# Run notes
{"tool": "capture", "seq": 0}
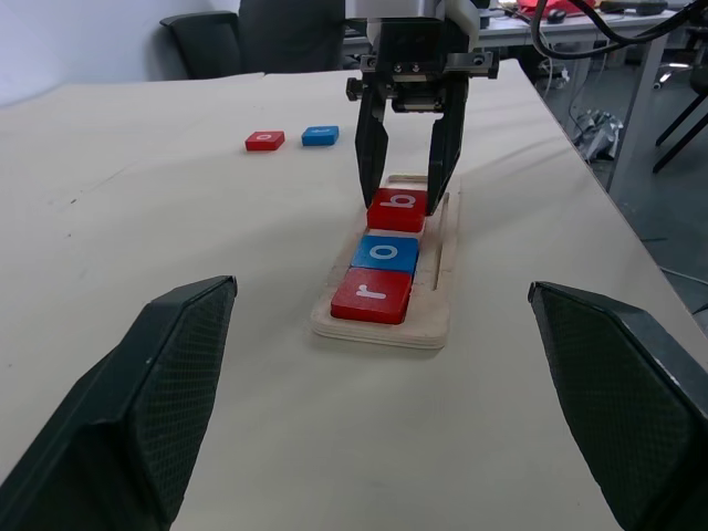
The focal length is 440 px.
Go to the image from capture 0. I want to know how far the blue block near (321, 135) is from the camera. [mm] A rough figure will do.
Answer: 411 mm
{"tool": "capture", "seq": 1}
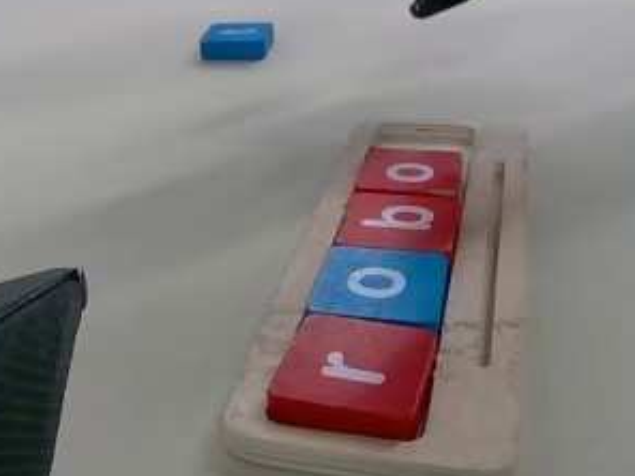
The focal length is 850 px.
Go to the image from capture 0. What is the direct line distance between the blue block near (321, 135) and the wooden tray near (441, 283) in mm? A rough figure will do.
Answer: 249 mm
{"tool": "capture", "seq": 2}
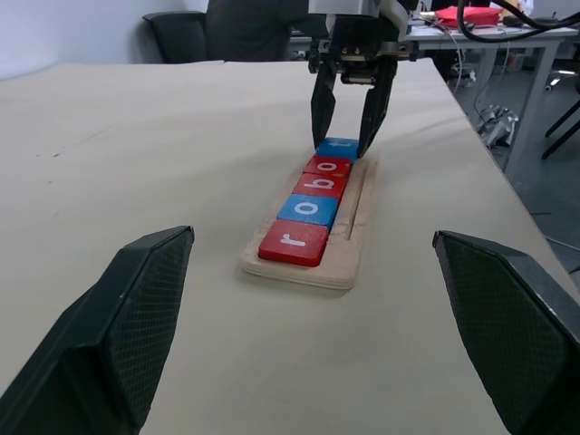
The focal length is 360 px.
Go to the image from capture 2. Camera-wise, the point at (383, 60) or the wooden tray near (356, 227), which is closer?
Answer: the wooden tray near (356, 227)
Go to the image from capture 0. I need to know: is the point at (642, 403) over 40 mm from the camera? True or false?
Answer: true
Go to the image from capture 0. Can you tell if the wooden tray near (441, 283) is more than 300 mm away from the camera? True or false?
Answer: false
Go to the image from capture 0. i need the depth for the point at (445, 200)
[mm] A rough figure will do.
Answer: 286 mm
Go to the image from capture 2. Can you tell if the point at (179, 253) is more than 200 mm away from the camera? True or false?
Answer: false
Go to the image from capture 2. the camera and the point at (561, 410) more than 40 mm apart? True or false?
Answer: true
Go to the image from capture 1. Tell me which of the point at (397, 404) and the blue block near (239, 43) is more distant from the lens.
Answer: the blue block near (239, 43)
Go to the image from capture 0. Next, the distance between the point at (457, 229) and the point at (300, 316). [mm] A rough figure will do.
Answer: 113 mm
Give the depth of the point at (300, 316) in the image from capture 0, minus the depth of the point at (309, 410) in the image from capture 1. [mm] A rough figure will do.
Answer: 36 mm
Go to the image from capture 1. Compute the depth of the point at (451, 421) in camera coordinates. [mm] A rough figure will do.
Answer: 176 mm
